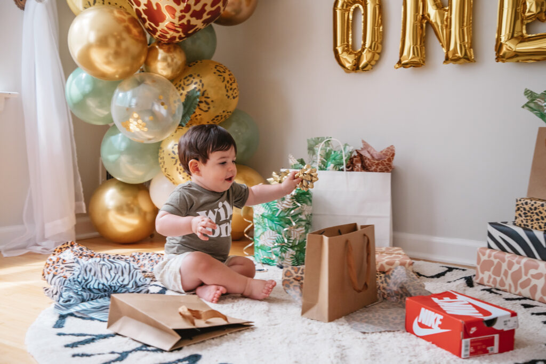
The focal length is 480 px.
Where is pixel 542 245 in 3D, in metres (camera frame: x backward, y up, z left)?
(-1.55, -0.21, -0.87)

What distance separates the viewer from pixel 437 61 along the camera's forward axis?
2.14 metres

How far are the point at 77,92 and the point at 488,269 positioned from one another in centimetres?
182

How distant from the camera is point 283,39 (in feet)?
8.63

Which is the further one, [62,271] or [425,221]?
[425,221]

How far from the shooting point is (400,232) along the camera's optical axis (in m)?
2.27

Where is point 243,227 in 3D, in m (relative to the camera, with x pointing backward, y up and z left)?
(-2.40, -0.23, 0.15)

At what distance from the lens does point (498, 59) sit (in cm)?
195

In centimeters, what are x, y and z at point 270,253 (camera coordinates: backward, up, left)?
(-201, -30, 1)

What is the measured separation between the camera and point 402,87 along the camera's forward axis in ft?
7.36

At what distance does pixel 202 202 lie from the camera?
1.59m

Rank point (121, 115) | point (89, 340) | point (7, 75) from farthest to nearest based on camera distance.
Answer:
point (7, 75) → point (121, 115) → point (89, 340)

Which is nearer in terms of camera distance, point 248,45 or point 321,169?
point 321,169

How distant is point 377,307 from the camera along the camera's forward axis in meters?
1.42

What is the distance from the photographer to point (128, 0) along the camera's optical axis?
2020 millimetres

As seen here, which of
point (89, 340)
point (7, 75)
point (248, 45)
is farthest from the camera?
point (248, 45)

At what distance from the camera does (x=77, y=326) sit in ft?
4.20

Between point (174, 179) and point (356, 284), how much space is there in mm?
1108

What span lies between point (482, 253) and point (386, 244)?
454 millimetres

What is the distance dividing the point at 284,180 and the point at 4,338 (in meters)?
1.00

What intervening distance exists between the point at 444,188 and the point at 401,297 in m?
0.85

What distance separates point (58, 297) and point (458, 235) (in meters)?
1.64

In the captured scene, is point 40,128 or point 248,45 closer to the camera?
point 40,128
